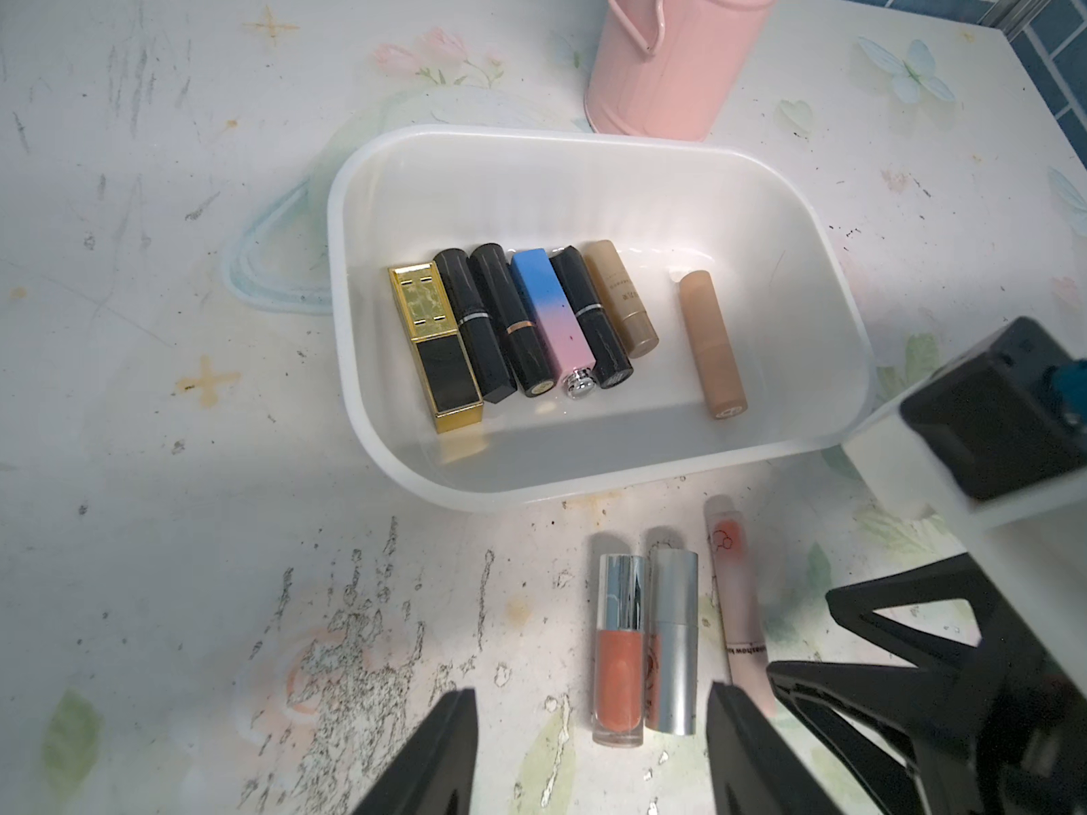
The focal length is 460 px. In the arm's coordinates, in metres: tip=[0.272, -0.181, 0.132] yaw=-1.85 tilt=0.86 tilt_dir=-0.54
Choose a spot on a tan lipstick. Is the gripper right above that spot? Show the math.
Tan lipstick: at (710, 345)
Spot straight below the gripper: (511, 652)
Error right in the picture ≈ 0.106 m
Error up in the picture ≈ 0.155 m
Picture right, in the arm's axes = (cos(yaw), sin(yaw)) = (cos(-1.85), sin(-1.85)) = (-0.276, -0.961)
Picture up, in the arm's axes = (-sin(yaw), cos(yaw)) = (0.961, -0.276)
Move = error right × picture right + error up × picture up = 0.106 × (-0.276, -0.961) + 0.155 × (0.961, -0.276) = (0.120, -0.145) m
New position = tip + move = (0.272, -0.181) + (0.120, -0.145) = (0.392, -0.326) m
Length of the move = √(0.120² + (-0.145)²) = 0.188 m
Lined up (within 0.02 m)? 0.188 ≥ 0.02, so no
